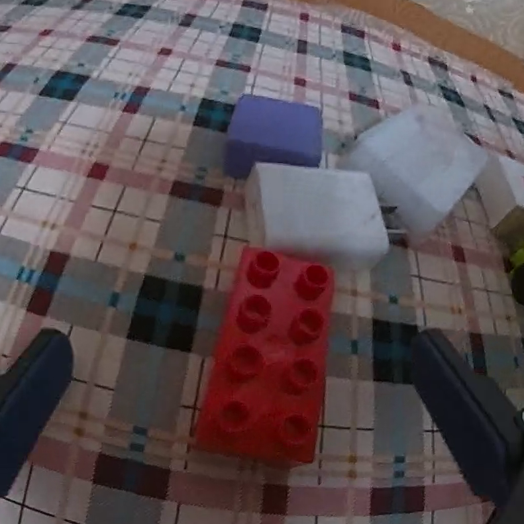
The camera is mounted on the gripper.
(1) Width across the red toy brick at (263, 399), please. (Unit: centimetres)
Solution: Maybe 3.0 centimetres.
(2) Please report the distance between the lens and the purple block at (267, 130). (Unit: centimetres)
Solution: Roughly 16.5 centimetres from the viewpoint.
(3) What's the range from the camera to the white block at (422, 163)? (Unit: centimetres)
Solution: Close to 17.7 centimetres.
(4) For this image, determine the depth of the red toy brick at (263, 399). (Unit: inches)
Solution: That's 3.8 inches.
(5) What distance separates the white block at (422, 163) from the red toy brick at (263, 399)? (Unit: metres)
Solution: About 0.135 metres.
